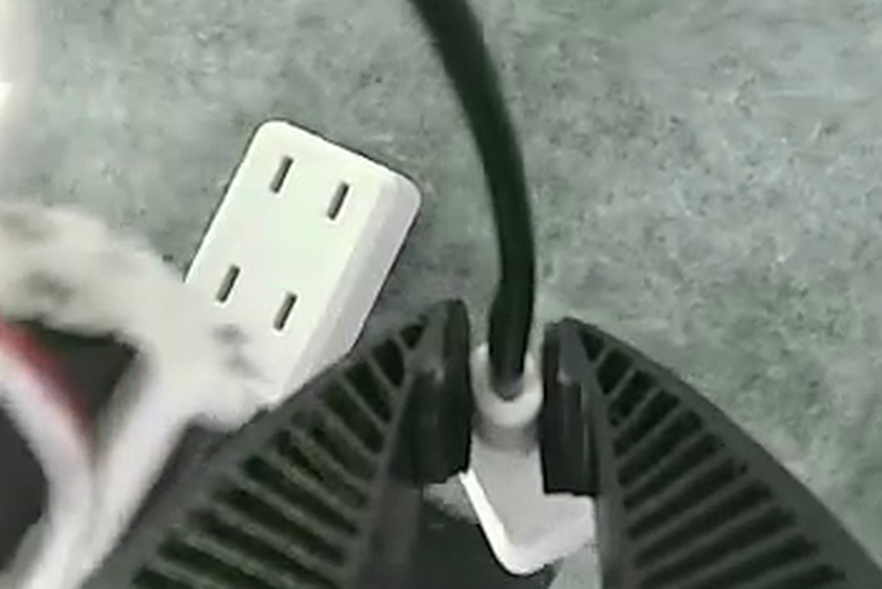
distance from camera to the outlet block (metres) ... 0.216
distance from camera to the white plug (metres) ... 0.136
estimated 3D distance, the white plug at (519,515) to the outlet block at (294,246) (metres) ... 0.096
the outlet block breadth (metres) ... 0.035
